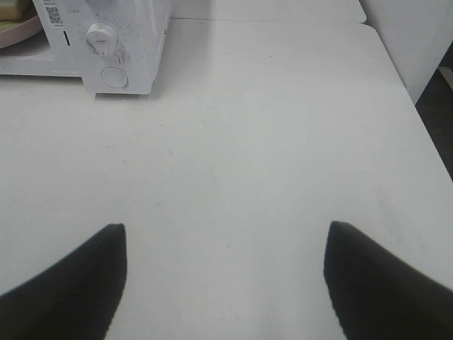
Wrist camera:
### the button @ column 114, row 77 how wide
The button @ column 114, row 77: about 3.4 centimeters.

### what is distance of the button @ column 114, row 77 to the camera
Maybe 49.3 centimeters.

